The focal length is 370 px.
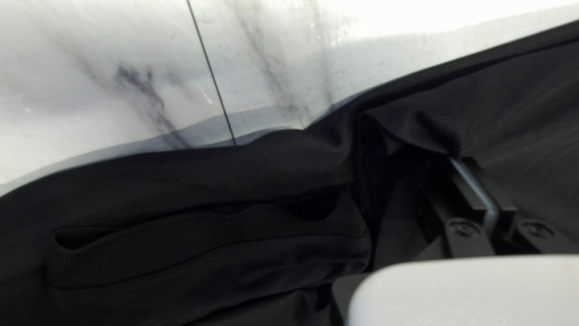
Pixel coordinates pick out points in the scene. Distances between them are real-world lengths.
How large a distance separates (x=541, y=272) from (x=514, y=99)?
11.4 cm

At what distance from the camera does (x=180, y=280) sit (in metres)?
0.198

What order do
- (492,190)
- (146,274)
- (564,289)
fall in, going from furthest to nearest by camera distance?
(146,274) → (492,190) → (564,289)

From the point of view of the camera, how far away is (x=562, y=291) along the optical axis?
0.229 feet

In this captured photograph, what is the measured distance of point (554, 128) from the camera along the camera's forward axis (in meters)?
0.180

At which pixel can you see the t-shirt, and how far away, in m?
(564, 112), 0.177 m

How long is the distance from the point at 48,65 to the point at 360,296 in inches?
5.08

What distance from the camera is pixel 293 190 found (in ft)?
0.604

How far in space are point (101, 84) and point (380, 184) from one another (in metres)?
0.129

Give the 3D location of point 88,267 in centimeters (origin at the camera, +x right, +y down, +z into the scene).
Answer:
(-9.4, 4.9, 17.6)

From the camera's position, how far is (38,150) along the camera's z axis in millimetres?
154

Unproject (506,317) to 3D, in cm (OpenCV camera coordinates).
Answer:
(3.9, 2.8, 6.5)

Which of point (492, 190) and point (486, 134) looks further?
point (486, 134)

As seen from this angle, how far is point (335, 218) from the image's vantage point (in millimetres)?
197

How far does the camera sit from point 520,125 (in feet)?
0.565

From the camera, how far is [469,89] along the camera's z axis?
0.531 ft

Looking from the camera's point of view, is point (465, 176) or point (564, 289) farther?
point (465, 176)

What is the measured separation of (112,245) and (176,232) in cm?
2.9
